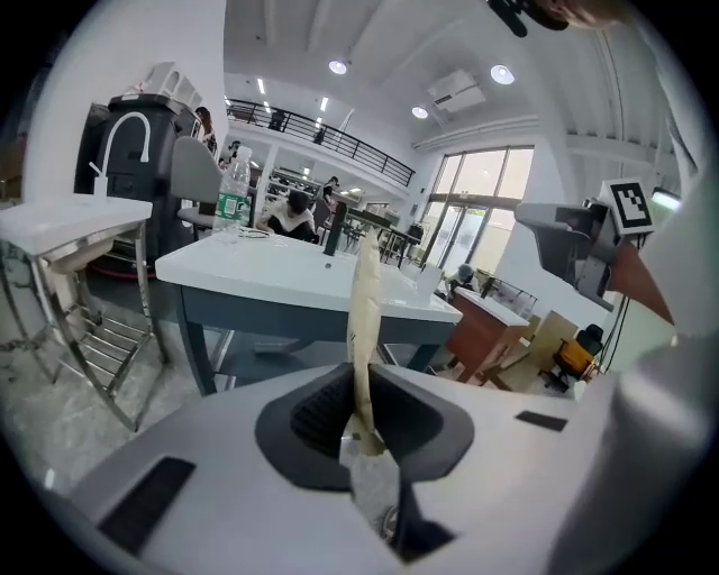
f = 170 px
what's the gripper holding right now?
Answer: it's holding a long, thin, cream-coloured item upright between its black fingers.
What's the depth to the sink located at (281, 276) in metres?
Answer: 0.28 m
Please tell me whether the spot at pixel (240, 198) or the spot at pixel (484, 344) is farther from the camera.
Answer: The spot at pixel (484, 344)
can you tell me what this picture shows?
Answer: it's a fisheye view of a bright indoor workspace with white-topped tables, a few people in the background, a railed upper level and a gripper up close.
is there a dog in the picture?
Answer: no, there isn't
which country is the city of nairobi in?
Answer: kenya
